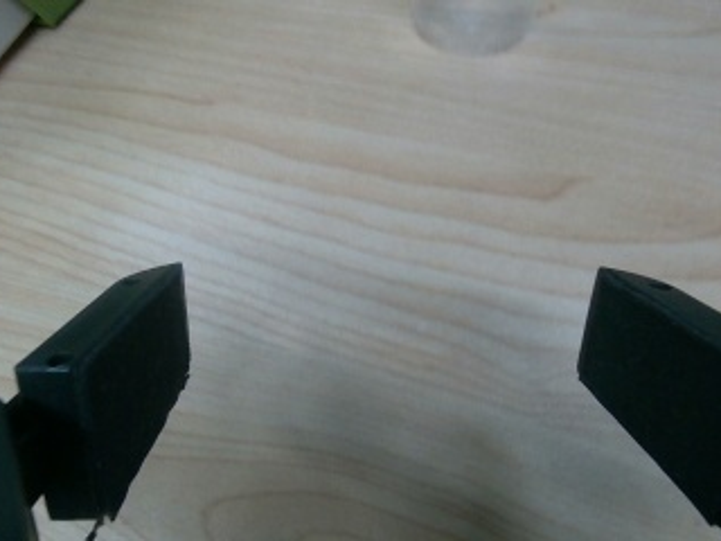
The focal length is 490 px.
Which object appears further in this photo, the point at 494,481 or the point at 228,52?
the point at 228,52

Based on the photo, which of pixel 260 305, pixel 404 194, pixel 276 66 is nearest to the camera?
pixel 260 305

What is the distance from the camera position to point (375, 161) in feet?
0.56

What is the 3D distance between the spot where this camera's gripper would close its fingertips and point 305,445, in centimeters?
4.2

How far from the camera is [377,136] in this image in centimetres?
17.5

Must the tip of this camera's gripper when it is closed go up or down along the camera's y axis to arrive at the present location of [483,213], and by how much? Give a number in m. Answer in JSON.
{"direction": "up", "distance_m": 0.025}

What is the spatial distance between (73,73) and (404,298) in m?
0.16

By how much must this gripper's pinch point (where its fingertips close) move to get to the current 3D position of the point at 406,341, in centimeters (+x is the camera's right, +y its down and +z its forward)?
(1.0, 1.3, 2.4)

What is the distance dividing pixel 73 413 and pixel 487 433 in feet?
0.32

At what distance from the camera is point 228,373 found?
131 millimetres

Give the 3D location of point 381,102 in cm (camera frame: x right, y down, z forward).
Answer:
(0.8, -6.3, 18.4)

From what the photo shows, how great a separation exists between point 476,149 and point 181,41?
0.432ft

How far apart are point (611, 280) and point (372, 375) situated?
0.215ft

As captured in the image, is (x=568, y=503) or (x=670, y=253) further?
(x=670, y=253)

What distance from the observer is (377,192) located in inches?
6.39

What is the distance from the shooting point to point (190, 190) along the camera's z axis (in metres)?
0.16

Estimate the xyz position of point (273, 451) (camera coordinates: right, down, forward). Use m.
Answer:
(-0.022, 0.045, 0.121)

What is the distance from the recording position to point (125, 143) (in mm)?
173

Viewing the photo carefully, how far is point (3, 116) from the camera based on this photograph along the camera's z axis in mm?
179

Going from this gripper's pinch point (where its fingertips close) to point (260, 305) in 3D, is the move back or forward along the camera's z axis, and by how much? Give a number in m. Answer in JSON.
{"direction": "forward", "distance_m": 0.028}

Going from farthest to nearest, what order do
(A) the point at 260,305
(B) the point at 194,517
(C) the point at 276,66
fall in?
(C) the point at 276,66 → (A) the point at 260,305 → (B) the point at 194,517

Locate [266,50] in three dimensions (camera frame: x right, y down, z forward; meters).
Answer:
(-0.039, -0.091, 0.200)

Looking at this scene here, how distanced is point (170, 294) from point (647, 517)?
0.12 metres

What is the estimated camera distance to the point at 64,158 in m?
0.17

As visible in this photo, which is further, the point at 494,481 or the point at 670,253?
the point at 670,253

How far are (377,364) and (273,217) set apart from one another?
0.192 ft

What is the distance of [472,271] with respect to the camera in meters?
0.15
